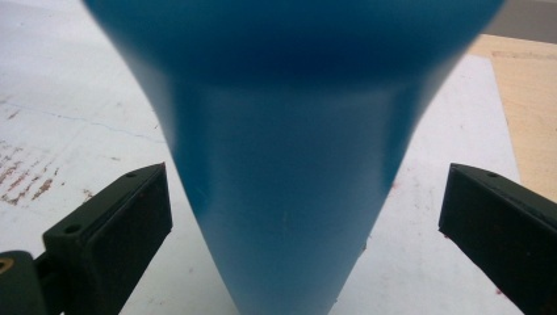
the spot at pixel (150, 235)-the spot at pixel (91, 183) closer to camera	spot at pixel (150, 235)
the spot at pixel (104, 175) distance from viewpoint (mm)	200
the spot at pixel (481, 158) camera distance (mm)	210
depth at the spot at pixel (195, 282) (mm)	156
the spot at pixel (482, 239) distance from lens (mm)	77
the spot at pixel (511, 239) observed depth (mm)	69
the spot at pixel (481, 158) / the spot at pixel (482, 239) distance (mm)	164
